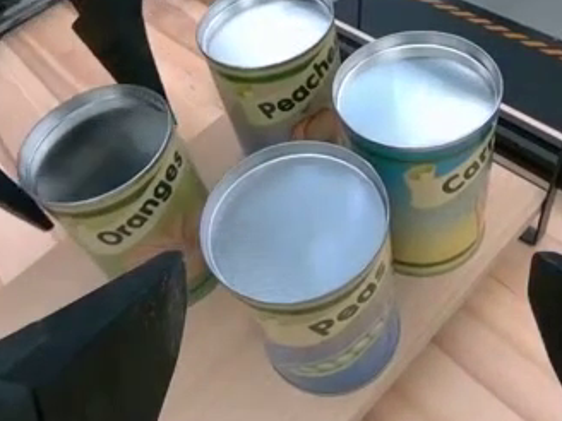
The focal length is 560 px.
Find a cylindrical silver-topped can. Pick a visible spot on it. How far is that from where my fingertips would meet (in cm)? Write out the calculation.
Where the fingertips would meet: at (366, 270), depth: about 10.9 cm
Cylindrical silver-topped can: at (268, 38), depth: about 26.4 cm
Ahead = object depth - fingertip depth = 26.4 - 10.9 = 15.5 cm
Right of the fingertips: about -3.2 cm
Down from the fingertips: about -8.4 cm
Distance = sqrt(ahead^2 + right^2 + down^2) = sqrt(15.5^2 + (-3.2)^2 + (-8.4)^2) = 17.9 cm
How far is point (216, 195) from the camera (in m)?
0.21
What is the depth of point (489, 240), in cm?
28.9
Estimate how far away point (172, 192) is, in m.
0.24
